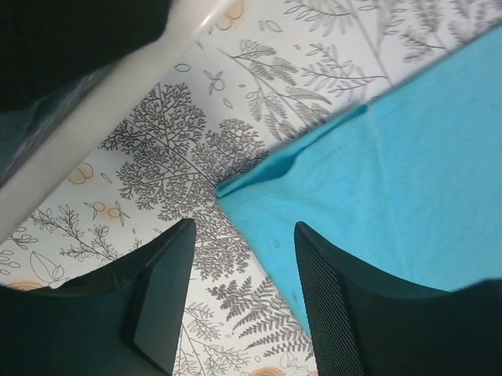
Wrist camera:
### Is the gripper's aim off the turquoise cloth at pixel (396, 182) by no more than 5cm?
Nope.

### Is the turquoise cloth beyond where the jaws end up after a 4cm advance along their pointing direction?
Yep.

